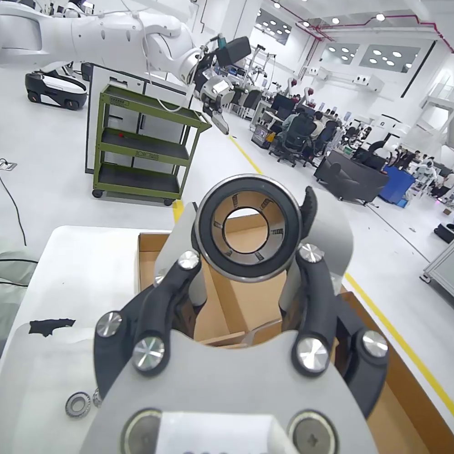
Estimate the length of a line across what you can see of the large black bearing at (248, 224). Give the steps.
Actual span ≈ 5.2 cm
Edges: (229, 277), (267, 177)
Span in the image = √((267 - 229)² + (277 - 177)²) = 107 px
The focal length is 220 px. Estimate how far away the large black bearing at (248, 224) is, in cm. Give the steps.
Distance from the camera = focal length × actual span / span in the image = 220 × 5.2 / 107 = 10.7 cm
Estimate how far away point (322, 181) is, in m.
3.866
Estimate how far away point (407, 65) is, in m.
5.245
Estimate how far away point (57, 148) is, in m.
1.921
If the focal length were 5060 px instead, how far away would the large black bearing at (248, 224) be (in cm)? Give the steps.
Distance from the camera = focal length × actual span / span in the image = 5060 × 5.2 / 107 = 245.9 cm
